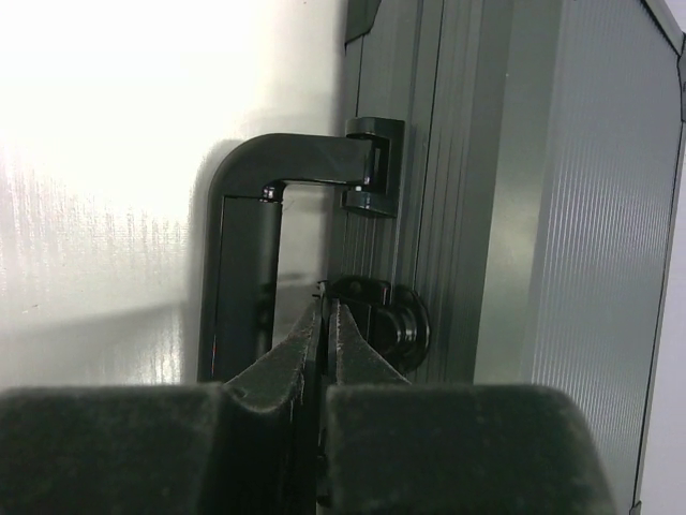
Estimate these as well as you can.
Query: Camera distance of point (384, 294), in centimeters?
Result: 15.7 cm
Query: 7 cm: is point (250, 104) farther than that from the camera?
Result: yep
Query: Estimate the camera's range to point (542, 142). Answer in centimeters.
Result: 13.0 cm
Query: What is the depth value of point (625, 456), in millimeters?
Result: 232 mm
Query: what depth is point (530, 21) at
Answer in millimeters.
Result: 127 mm
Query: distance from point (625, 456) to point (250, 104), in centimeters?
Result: 26.7 cm
